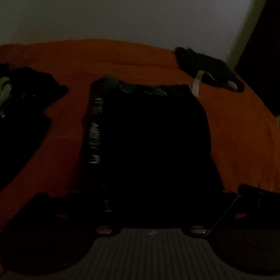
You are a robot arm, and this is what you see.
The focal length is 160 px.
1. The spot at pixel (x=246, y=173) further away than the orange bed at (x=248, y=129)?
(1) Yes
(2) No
(2)
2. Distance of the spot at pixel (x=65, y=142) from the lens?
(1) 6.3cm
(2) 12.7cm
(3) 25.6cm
(3)
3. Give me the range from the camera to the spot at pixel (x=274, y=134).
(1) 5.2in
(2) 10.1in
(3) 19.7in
(3)
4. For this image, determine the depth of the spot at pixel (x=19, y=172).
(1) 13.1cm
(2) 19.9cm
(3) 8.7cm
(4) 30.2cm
(2)
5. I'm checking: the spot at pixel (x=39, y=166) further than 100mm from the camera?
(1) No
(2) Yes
(2)
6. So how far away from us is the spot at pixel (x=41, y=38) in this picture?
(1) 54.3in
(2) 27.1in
(2)
